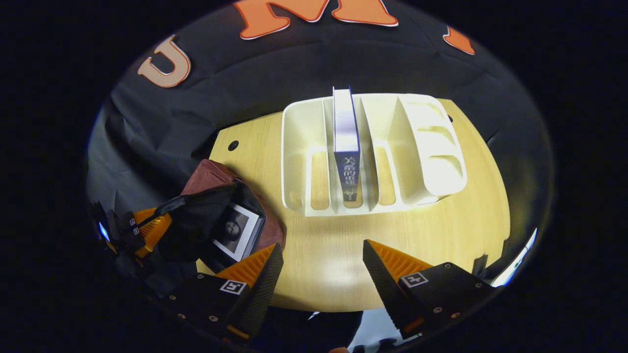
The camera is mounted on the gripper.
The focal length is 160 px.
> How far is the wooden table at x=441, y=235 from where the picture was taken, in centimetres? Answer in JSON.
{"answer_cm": 27.6}
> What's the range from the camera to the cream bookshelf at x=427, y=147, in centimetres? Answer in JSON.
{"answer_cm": 22.5}
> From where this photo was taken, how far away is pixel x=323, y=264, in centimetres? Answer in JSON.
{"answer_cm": 31.8}
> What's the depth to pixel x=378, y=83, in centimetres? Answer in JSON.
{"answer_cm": 40.2}
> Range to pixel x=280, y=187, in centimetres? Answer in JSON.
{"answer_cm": 43.6}
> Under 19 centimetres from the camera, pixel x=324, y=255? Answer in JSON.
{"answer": false}
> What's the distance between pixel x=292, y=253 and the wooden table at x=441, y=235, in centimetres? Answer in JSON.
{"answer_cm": 37.7}
